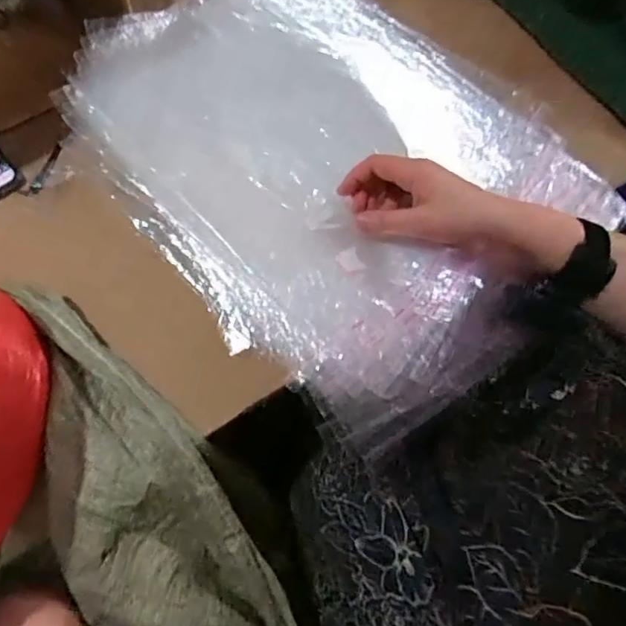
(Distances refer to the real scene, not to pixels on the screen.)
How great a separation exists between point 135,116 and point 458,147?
32.0 cm

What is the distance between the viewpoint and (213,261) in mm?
464

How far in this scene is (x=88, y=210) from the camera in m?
0.517

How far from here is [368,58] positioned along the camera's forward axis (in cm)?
57.1

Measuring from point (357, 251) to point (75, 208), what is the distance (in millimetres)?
285

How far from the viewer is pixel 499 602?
261mm

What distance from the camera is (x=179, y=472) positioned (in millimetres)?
444

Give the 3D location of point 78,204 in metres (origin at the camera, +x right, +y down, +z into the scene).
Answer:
(-0.236, -0.110, 0.512)

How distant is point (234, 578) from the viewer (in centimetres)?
49.6

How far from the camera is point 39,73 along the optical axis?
62.7cm

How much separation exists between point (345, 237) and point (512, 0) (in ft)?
1.437

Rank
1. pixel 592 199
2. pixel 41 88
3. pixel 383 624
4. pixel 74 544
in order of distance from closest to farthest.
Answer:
1. pixel 74 544
2. pixel 383 624
3. pixel 592 199
4. pixel 41 88

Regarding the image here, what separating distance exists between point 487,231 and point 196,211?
25.5 cm

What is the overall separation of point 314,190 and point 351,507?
317mm

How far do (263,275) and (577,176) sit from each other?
34.2 cm

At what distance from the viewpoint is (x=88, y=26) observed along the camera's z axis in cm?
52.9

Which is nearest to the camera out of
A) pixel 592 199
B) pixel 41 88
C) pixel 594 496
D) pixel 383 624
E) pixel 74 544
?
pixel 594 496

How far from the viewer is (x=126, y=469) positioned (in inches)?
17.02

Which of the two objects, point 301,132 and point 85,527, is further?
point 301,132

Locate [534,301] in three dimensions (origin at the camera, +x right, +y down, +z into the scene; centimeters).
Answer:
(19.4, -1.2, 48.6)

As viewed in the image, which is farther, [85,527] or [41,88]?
[41,88]

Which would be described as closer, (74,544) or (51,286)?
(74,544)

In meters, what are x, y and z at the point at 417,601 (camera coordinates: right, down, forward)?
(0.087, 0.244, 0.485)
